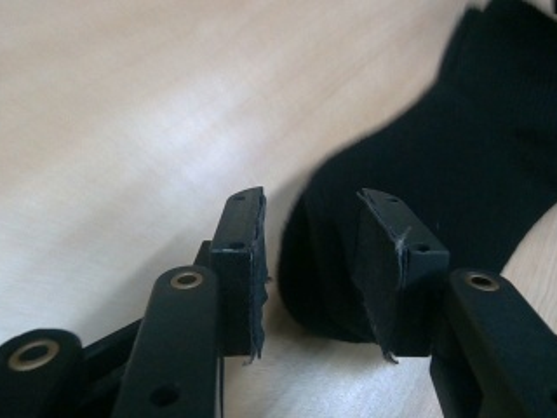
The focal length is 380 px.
**Is the point at (326, 206) nearer to the point the photo was taken from than the sock near (465, 166)?**
Yes.

**Range to the point at (491, 263)?**
7 in.

**Depth-wise, which is further back, the point at (68, 159) or the point at (223, 89)?**
The point at (223, 89).

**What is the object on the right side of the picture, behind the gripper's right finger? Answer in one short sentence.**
It looks like a black sock.

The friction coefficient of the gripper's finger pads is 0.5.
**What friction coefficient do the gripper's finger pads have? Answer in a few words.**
It is 0.5.

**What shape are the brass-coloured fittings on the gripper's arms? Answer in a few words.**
Round, like small rings.

**Camera-to-point at (40, 65) range?**
7 in.

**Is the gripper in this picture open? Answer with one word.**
Yes

